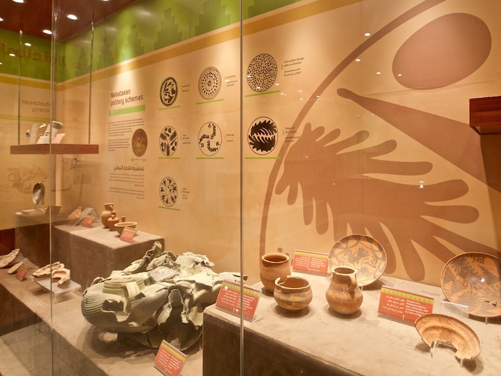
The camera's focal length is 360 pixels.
Measured from the camera, the small ceramic jug at x=344, y=291 is 818 mm away.
The painted ceramic plate at x=481, y=284 sits 845 mm from the camera.
The breadth of the small ceramic jug at x=344, y=291 is about 79 mm.
Going straight from the painted ceramic plate at x=481, y=284 to the small ceramic jug at x=344, y=291 covers 324 mm.
